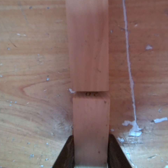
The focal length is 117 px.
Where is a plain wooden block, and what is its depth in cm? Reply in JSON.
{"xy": [91, 117], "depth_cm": 8.2}
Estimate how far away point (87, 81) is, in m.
0.08
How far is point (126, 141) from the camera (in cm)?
9.7
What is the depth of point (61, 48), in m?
0.09
